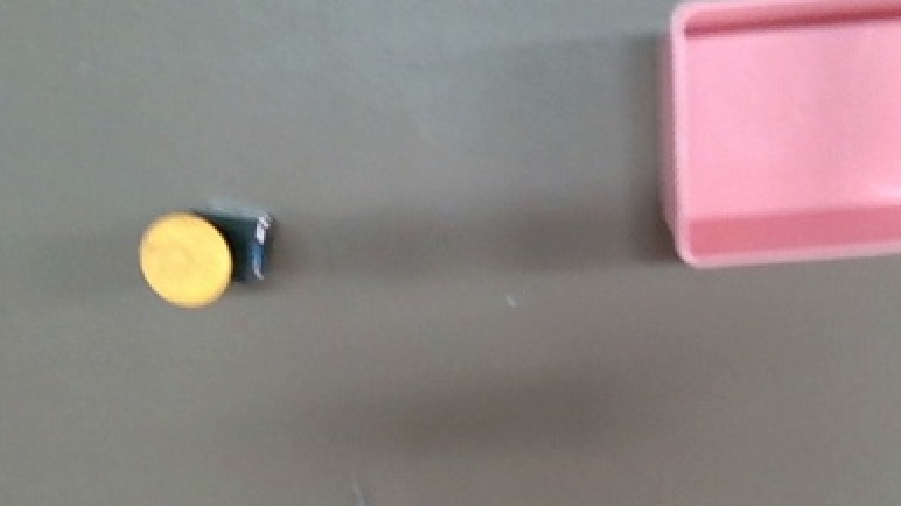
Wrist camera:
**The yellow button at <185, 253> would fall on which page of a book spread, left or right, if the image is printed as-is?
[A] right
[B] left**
B

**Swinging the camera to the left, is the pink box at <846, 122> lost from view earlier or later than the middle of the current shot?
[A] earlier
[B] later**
A

